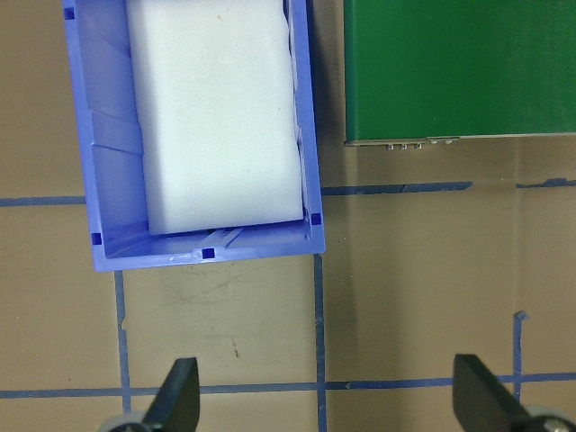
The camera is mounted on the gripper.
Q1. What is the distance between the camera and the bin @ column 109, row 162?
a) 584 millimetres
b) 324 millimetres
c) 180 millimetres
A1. b) 324 millimetres

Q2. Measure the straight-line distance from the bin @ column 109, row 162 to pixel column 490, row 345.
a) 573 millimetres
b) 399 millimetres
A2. b) 399 millimetres

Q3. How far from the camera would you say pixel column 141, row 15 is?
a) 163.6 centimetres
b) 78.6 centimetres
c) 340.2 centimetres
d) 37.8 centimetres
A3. d) 37.8 centimetres

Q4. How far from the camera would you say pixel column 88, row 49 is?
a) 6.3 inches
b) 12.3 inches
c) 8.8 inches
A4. b) 12.3 inches

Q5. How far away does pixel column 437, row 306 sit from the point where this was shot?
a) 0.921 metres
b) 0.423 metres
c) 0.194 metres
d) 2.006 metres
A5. b) 0.423 metres

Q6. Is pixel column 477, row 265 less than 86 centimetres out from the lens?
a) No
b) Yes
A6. b) Yes

